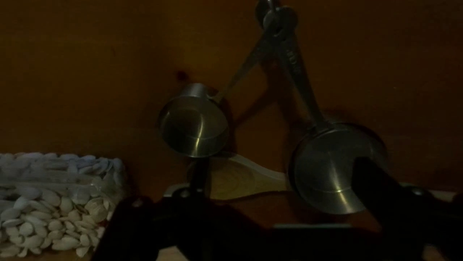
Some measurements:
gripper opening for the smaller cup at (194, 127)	2 inches.
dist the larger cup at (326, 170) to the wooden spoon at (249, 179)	3 inches.
